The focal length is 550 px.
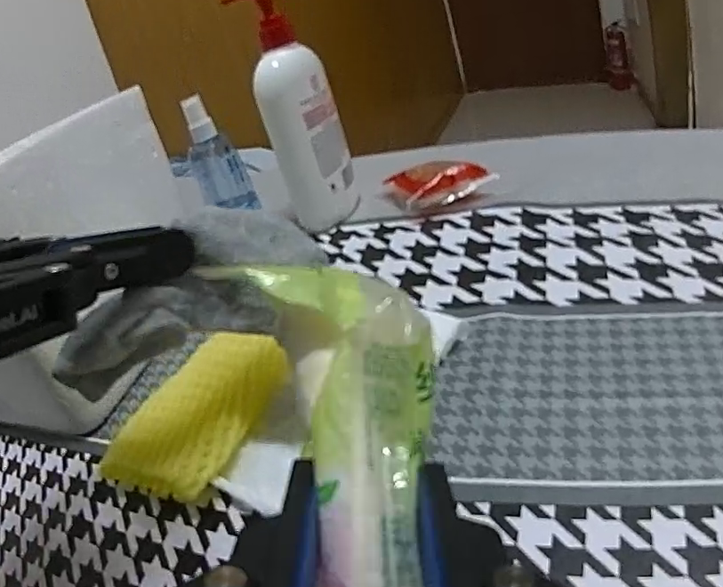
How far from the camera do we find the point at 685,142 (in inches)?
16.15

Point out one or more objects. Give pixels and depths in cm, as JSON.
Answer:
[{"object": "tissue pack", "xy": [381, 427], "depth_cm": 11.1}]

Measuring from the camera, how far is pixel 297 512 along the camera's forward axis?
9.4 centimetres

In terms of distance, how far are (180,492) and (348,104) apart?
70.40 inches

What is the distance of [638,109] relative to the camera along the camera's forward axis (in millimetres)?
2722

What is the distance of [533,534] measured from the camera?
0.558 ft

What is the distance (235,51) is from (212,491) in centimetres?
144.2

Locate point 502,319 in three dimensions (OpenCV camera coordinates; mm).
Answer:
(73, 13, 274)

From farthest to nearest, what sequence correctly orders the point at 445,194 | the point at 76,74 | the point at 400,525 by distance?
1. the point at 76,74
2. the point at 445,194
3. the point at 400,525

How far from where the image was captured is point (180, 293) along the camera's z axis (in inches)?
7.67

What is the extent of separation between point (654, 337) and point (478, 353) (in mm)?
87

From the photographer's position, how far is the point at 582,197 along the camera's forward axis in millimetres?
367

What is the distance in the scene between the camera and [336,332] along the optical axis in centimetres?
11.8

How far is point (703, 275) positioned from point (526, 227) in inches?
4.91

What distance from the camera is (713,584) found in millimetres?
129

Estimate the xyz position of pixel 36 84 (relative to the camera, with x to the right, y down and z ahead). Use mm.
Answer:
(-924, -618, 1279)

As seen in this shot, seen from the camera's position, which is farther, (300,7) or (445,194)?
(300,7)

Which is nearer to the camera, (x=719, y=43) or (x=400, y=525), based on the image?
(x=400, y=525)
